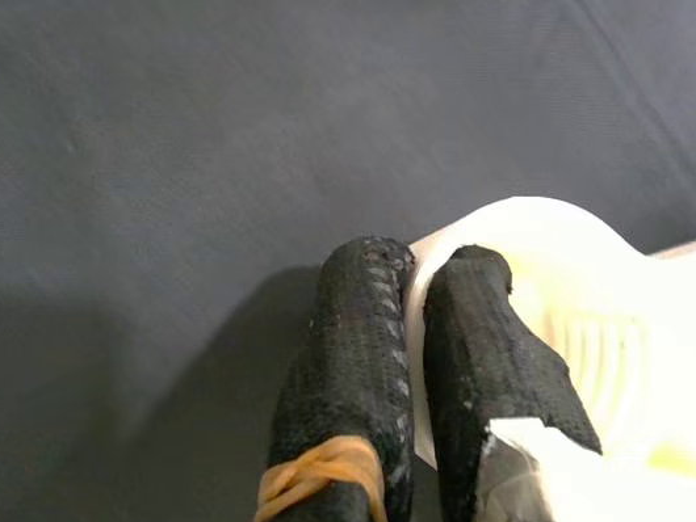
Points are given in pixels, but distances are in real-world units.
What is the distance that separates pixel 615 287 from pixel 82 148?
11.8cm

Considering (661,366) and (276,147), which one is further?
(276,147)

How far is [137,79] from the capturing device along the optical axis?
0.126 metres

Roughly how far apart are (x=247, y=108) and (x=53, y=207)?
0.051 metres

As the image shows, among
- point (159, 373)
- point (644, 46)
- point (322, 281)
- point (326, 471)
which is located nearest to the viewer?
point (326, 471)

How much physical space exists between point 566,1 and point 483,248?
136mm

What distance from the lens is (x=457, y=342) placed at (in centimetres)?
6.7

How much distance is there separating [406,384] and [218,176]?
0.272 ft

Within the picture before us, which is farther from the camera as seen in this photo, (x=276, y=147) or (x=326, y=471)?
(x=276, y=147)

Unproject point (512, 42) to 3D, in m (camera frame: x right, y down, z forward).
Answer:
(0.054, -0.072, 0.169)

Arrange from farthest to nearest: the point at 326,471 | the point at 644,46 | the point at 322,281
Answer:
1. the point at 644,46
2. the point at 322,281
3. the point at 326,471

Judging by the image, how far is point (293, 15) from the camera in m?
0.145

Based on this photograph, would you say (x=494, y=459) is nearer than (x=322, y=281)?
Yes

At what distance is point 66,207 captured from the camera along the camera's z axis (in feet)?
0.381

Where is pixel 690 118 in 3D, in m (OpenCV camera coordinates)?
(0.123, -0.051, 0.184)

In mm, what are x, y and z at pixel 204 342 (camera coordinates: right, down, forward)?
(-32, 18, 118)

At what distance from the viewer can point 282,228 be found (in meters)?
0.130

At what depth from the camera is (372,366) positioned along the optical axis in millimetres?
62

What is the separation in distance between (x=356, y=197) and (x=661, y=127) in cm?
11.9

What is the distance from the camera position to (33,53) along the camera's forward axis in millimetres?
121

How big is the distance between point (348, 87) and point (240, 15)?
0.034 metres

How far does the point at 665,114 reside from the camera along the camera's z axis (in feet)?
0.596

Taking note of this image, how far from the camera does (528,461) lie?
0.054 metres
